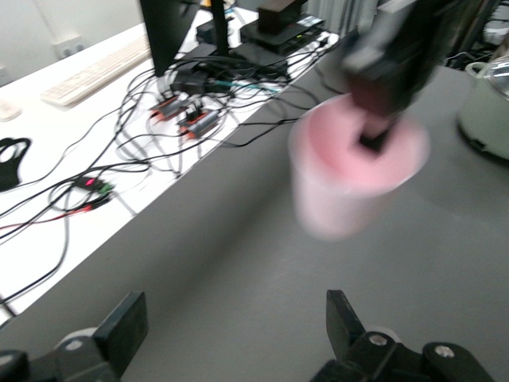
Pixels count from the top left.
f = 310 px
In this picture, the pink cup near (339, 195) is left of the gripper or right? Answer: Right.
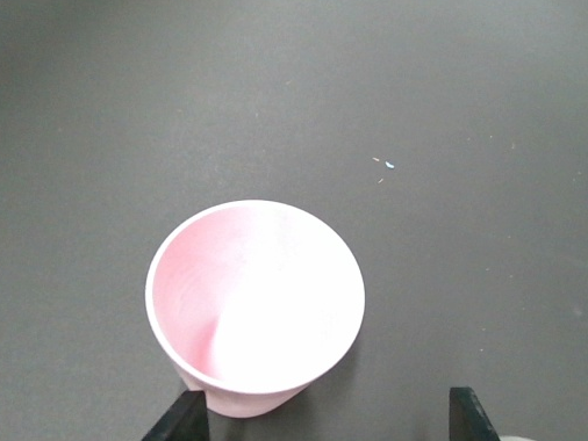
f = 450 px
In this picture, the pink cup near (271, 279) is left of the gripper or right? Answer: Left.
